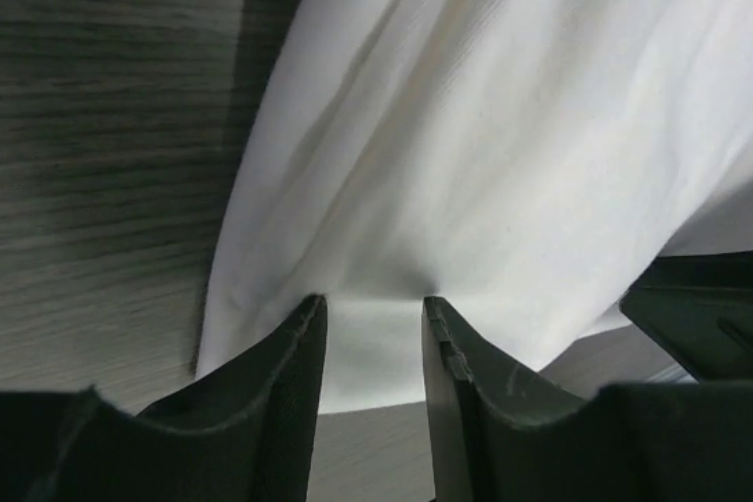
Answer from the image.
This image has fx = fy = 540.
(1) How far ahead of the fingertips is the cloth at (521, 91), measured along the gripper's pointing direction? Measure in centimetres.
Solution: About 3.6 cm.
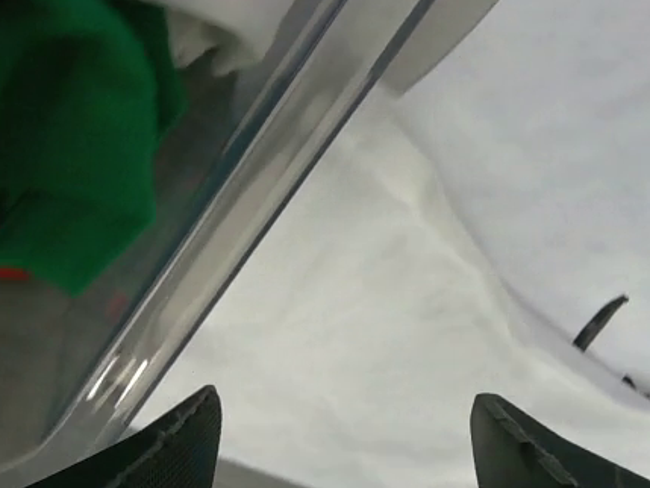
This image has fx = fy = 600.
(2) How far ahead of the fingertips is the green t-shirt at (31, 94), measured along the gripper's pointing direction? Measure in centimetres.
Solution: About 3.4 cm.
